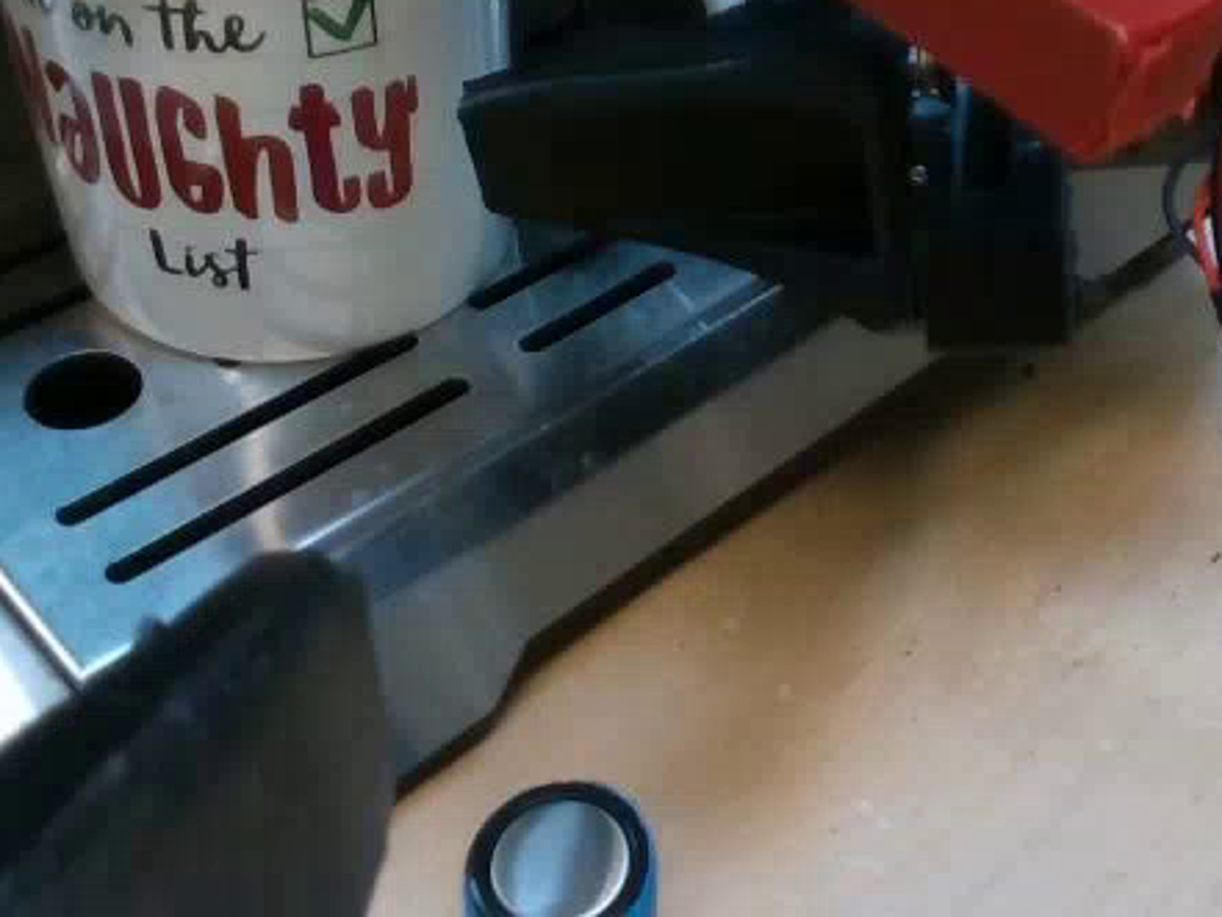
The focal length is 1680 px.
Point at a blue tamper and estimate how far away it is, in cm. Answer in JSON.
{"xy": [558, 857], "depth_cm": 22.3}
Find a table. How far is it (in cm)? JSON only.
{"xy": [1118, 585], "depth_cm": 35.4}
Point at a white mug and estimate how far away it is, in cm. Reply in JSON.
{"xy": [231, 59], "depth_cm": 25.6}
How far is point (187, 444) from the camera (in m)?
0.286
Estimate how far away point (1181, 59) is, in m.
0.161
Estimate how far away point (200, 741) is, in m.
0.092
